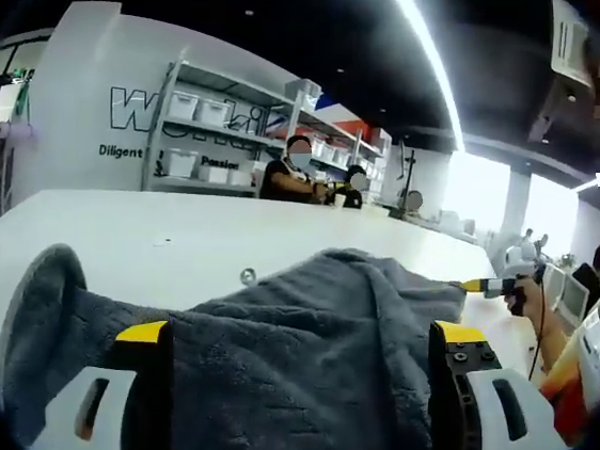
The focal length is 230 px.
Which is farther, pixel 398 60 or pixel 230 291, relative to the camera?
pixel 398 60

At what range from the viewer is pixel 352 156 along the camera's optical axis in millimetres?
3713

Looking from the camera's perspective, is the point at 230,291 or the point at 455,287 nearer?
the point at 230,291

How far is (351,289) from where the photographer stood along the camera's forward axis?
323 mm

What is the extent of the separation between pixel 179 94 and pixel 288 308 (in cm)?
209.3

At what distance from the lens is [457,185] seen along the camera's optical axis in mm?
4845

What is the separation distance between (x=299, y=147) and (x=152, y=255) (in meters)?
1.816

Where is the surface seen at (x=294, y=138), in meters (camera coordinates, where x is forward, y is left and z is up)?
(1.929, 0.053, 0.781)

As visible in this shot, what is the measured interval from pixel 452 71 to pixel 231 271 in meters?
3.557

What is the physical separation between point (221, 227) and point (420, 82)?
3729mm

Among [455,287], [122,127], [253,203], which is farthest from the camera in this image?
[122,127]

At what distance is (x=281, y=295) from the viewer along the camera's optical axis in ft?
0.868

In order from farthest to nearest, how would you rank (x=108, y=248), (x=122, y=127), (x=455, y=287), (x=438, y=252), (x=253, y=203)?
(x=122, y=127) → (x=253, y=203) → (x=438, y=252) → (x=455, y=287) → (x=108, y=248)

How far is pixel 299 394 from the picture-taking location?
0.128 meters

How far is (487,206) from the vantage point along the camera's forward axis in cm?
418.3

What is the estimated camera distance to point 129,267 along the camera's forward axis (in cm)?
24.0

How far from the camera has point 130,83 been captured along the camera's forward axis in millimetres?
1534

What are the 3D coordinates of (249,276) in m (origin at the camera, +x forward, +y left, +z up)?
(0.315, 0.073, -0.075)

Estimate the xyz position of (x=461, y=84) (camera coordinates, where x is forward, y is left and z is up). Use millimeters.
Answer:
(2226, -2413, 2104)

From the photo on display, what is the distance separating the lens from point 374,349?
187 mm

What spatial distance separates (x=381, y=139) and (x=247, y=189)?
397.5 cm

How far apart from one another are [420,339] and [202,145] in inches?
111.45
